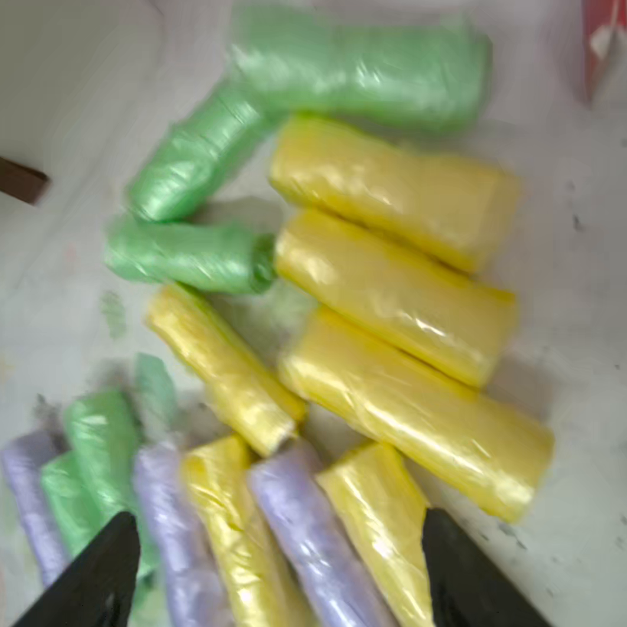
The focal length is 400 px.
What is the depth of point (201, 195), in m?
0.23
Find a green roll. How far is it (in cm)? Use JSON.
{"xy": [408, 76], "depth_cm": 16.2}
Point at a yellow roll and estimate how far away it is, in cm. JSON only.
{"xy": [251, 401], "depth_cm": 19.2}
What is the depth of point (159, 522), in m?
0.22
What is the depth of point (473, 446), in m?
0.15
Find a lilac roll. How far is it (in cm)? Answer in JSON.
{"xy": [345, 600], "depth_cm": 16.9}
